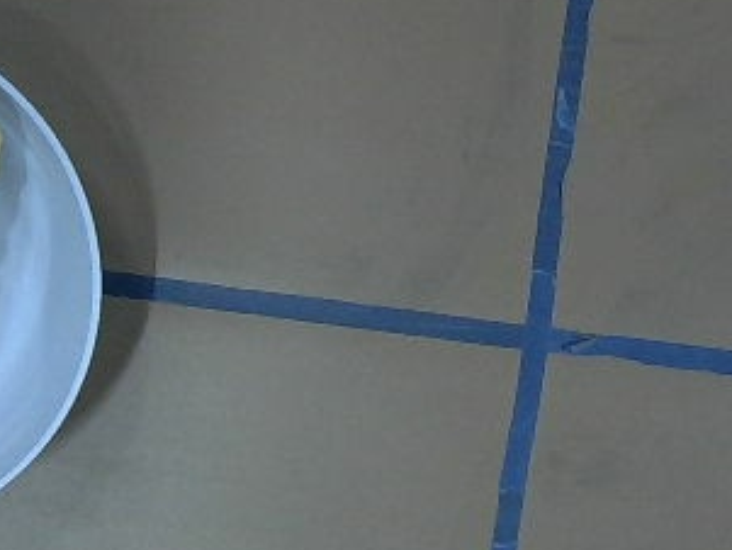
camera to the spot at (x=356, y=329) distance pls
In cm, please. 45.2 centimeters
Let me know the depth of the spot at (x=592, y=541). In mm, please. 457 millimeters
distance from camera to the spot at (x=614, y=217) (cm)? 44.2 centimeters
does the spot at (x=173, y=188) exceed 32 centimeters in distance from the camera yes
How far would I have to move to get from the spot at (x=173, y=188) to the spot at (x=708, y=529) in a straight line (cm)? 25.3 centimeters
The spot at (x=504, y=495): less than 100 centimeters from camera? yes
